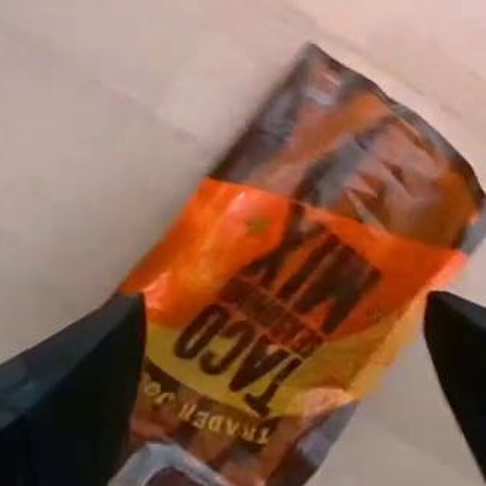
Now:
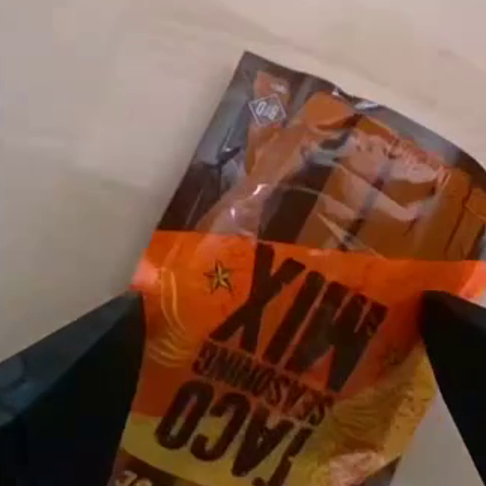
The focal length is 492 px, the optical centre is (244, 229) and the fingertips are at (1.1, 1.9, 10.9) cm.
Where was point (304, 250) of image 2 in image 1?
[328, 215]
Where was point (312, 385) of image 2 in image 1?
[310, 325]
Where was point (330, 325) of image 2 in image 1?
[336, 280]
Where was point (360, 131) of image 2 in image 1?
[391, 128]
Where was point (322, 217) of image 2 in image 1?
[349, 191]
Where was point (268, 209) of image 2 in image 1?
[306, 177]
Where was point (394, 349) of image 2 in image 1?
[380, 309]
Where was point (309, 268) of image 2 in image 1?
[329, 230]
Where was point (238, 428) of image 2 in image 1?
[242, 350]
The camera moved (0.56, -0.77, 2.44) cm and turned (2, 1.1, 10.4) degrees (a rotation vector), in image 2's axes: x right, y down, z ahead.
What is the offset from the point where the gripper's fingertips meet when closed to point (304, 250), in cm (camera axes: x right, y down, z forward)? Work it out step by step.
Same point in image 1: (328, 215)
Lens distortion: small
Without the rotation = (328, 215) rotated by (-2, -1.1, -10.4) degrees = (316, 218)
Disparity in y = 218 - 250 = -32 px
Pixels from centre = 218 - 229 = -11 px
Depth = (focal length × move down - pixels from centre × move ahead) / disparity = (492 × (-0.77) - (-11) × 2.44) / (-32) = (-378.84 - (-26.84)) / (-32) = -352 / (-32) = 11.0 cm
Right of the camera = (x - centre x) × depth / focal length = (304 - 244) × 11.0 / 492 = 1.3 cm
Down from the camera = (y - centre y) × depth / focal length = (250 - 229) × 11.0 / 492 = 0.5 cm
Offset = (right, down, depth) - fingertips = (1.3, 0.5, 11.0) - (1.1, 1.9, 10.9) = (0.2, -1.4, 0.1) cm
Between the fingers? maybe
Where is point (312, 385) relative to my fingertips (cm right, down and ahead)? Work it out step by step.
Same point in image 1: (310, 325)
Lens distortion: small
Without the rotation = (310, 325) rotated by (-2, -1.1, -10.4) degrees = (319, 330)
Disparity in y = 330 - 385 = -55 px
Pixels from centre = 330 - 229 = 101 px
Depth = (focal length × move down - pixels from centre × move ahead) / disparity = (492 × (-0.77) - 101 × 2.44) / (-55) = (-378.84 - 246.44) / (-55) = -625.28 / (-55) = 11.4 cm
Right of the camera = (x - centre x) × depth / focal length = (312 - 244) × 11.4 / 492 = 1.6 cm
Down from the camera = (y - centre y) × depth / focal length = (385 - 229) × 11.4 / 492 = 3.6 cm
Offset = (right, down, depth) - fingertips = (1.6, 3.6, 11.4) - (1.1, 1.9, 10.9) = (0.5, 1.7, 0.5) cm
Between the fingers? no
